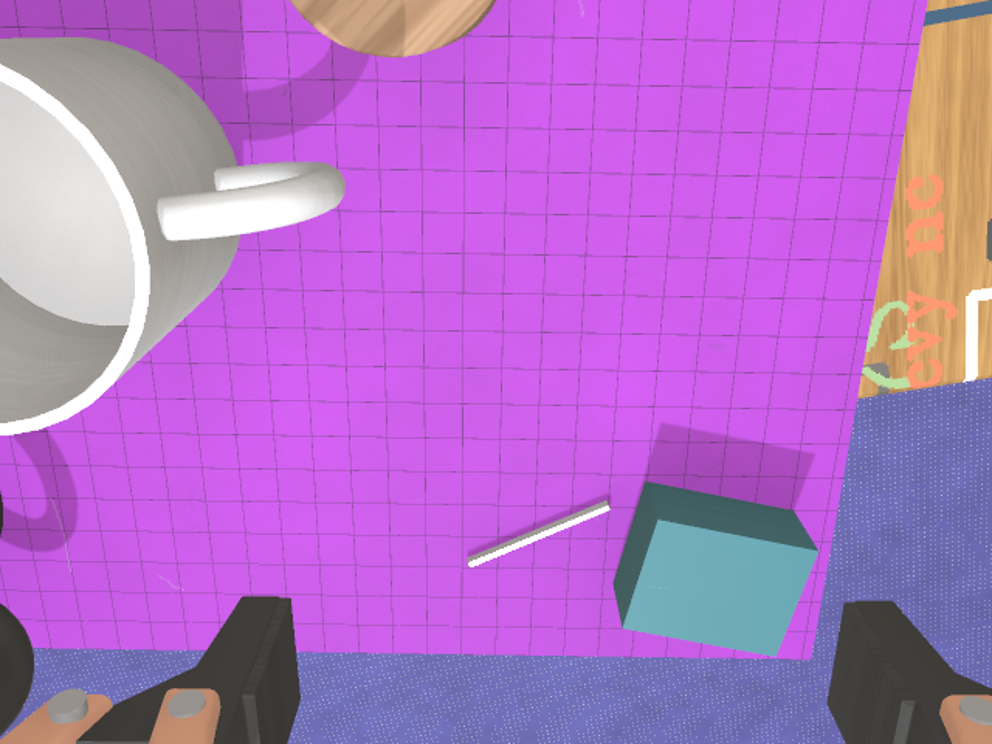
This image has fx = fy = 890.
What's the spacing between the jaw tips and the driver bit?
0.152 m.
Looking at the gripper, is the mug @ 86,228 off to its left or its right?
Left.
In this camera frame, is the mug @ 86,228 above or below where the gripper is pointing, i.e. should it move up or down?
Up.
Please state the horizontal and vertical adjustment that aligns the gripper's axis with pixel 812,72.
Right by 0.075 m, up by 0.080 m.
